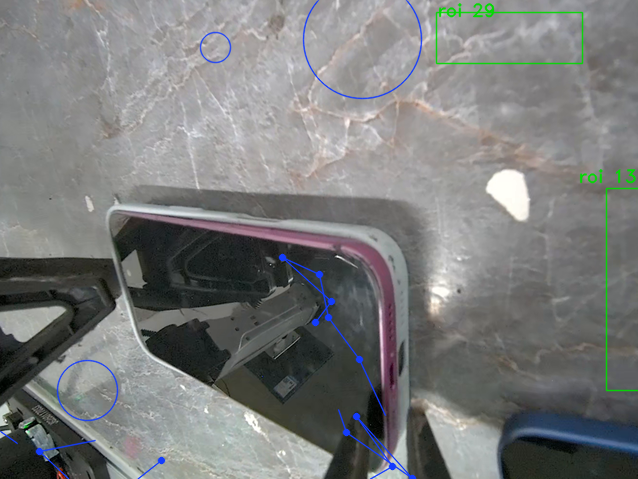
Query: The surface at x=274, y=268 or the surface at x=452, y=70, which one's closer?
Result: The surface at x=452, y=70.
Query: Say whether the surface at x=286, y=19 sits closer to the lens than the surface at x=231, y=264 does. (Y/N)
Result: Y.
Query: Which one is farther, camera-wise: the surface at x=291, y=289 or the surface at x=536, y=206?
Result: The surface at x=291, y=289.
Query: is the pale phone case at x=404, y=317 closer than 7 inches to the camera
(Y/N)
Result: Y.
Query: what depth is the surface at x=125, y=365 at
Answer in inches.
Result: 9.8 inches.
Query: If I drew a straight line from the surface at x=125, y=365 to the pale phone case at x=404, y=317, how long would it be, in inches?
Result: 8.8 inches.
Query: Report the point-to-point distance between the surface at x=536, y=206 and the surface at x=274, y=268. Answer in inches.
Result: 3.0 inches.
